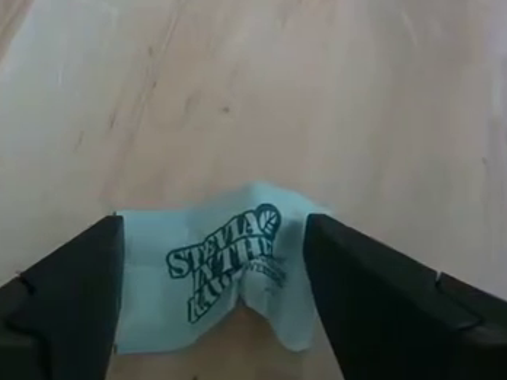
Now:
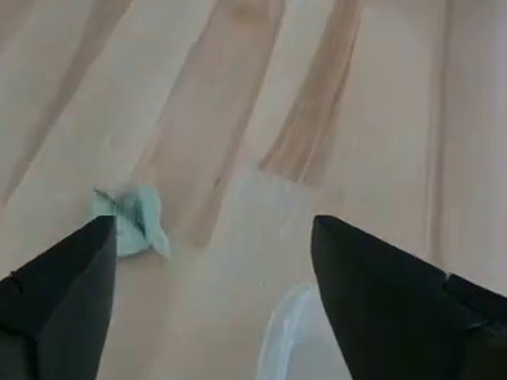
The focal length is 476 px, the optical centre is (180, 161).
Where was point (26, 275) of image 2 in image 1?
on the gripper
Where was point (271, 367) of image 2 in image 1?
out of view
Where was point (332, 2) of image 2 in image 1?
out of view
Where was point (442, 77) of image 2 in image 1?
out of view
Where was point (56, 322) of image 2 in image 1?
on the gripper
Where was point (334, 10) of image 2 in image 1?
out of view
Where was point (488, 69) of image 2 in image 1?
out of view
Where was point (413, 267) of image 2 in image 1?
on the gripper
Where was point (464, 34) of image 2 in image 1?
out of view
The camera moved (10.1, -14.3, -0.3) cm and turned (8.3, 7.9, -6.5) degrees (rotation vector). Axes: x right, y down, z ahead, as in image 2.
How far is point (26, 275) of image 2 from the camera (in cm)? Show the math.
Same point in image 1: it moves with the camera, so can't triangulate
Estimated depth ≈ 7.4 cm
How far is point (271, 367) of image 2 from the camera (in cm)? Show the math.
Same point in image 1: out of view, so can't triangulate
Estimated depth ≈ 18.1 cm
